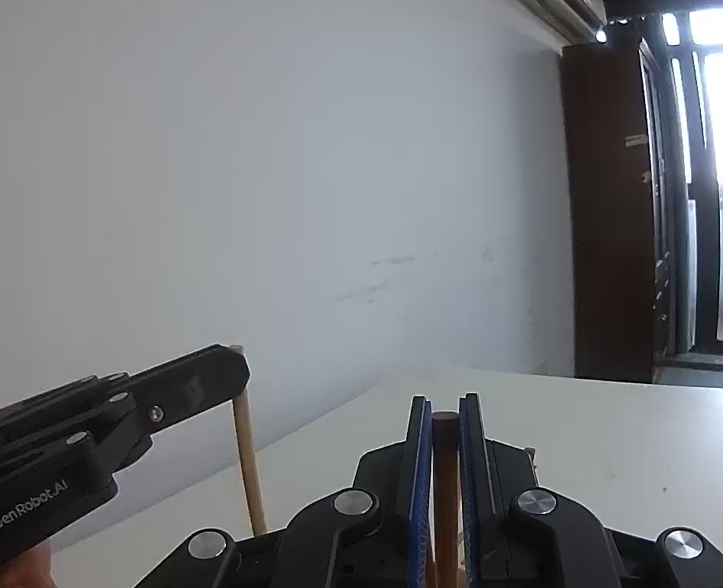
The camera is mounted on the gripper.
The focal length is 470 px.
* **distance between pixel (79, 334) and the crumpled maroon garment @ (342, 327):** no crumpled maroon garment visible
* **white table (x, y):** (721, 474)
